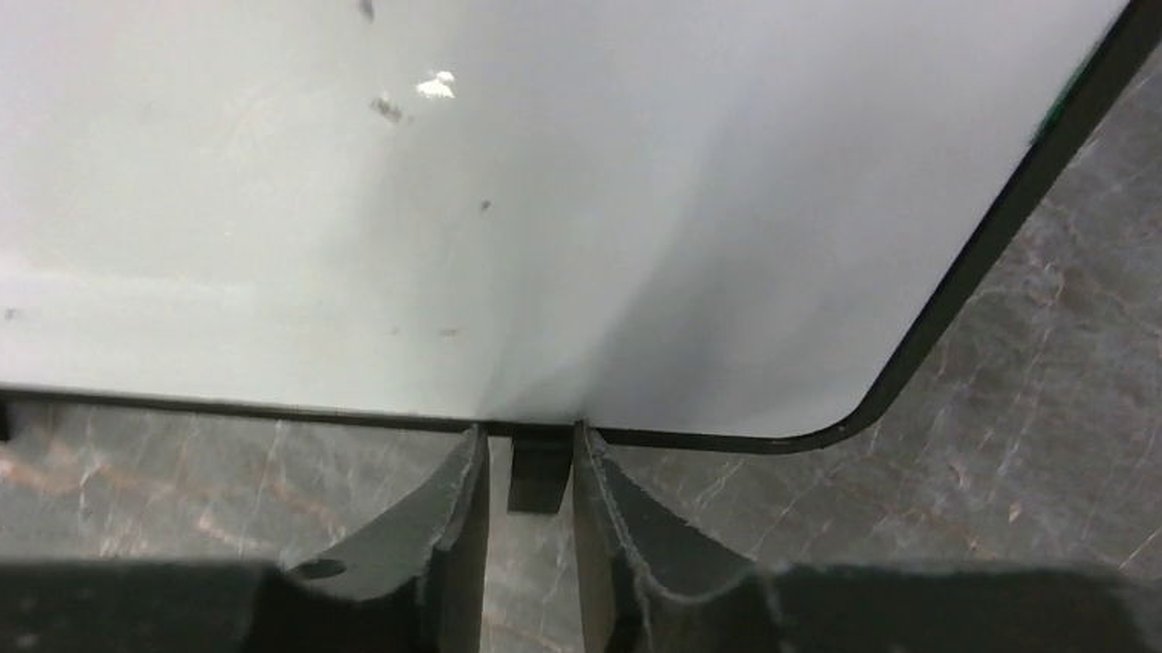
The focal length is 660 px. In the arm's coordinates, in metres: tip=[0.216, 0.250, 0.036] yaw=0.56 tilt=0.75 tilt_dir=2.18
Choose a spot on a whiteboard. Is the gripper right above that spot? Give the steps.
Whiteboard: at (607, 213)
Where the gripper would land: (532, 442)
Gap right in the image ≈ 0.014 m
Gap up in the image ≈ 0.047 m
Image right, in the arm's axes = (cos(yaw), sin(yaw)) = (cos(0.56), sin(0.56)) = (0.847, 0.531)
Image up, in the arm's axes = (-sin(yaw), cos(yaw)) = (-0.531, 0.847)
Move = gap right × image right + gap up × image up = 0.014 × (0.847, 0.531) + 0.047 × (-0.531, 0.847) = (-0.013, 0.047) m
Goal = tip + move = (0.216, 0.250) + (-0.013, 0.047) = (0.203, 0.297) m
Length of the move = √((-0.013)² + 0.047²) = 0.049 m
Lined up (within 0.02 m)? 0.049 ≥ 0.02, so no
